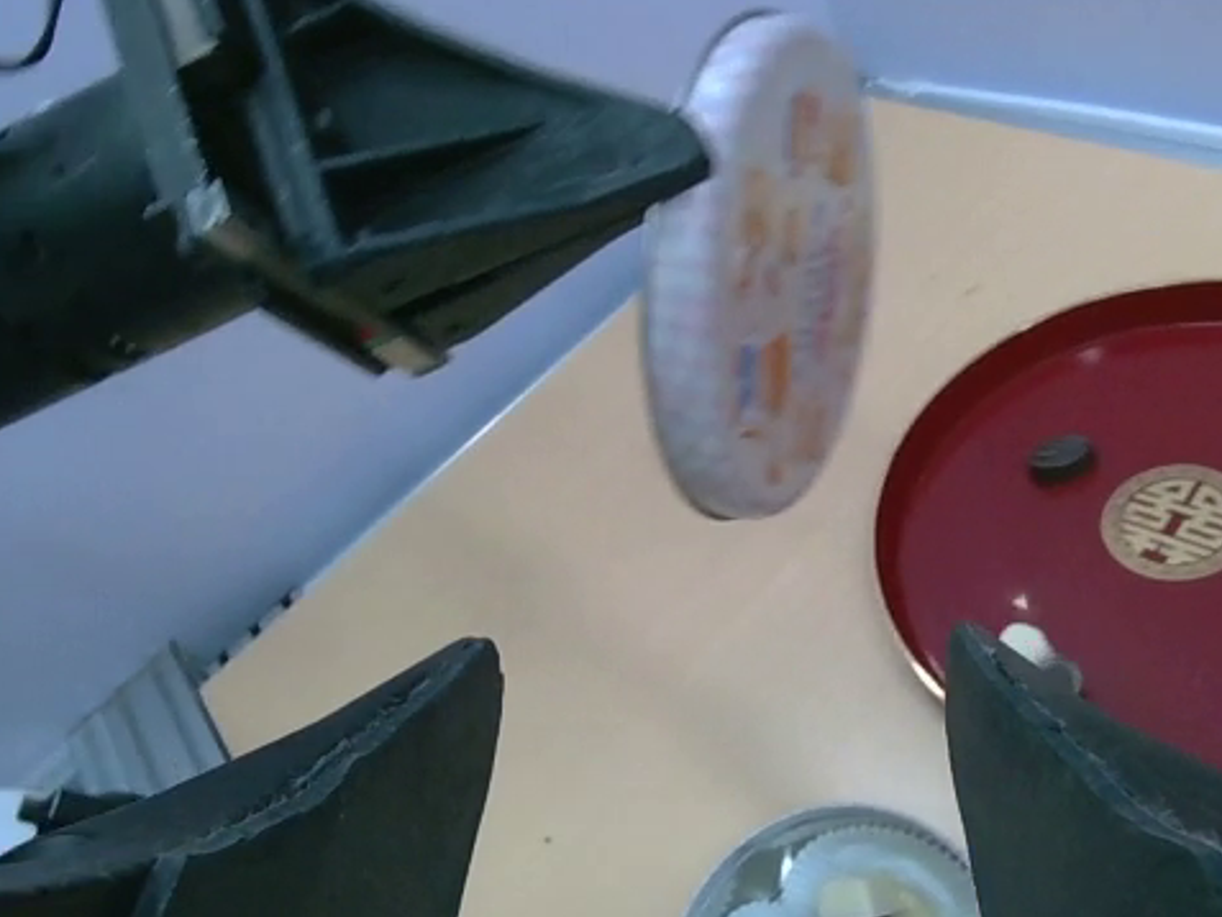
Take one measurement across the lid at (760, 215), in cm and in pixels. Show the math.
Real size ≈ 13.1 cm
Opposite edges: (751, 519), (766, 17)
Size in pixels = √((766 − 751)² + (519 − 17)²) = 502 px
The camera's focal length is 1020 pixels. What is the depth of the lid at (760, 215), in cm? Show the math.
Distance = focal length × real size ÷ size in pixels = 1020 × 13.1 ÷ 502 = 26.6 cm
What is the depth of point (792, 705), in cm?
52.1
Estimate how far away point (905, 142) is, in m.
0.798
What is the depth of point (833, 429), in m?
0.342
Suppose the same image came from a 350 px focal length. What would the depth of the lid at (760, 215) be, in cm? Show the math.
Distance = focal length × real size ÷ size in pixels = 350 × 13.1 ÷ 502 = 9.1 cm
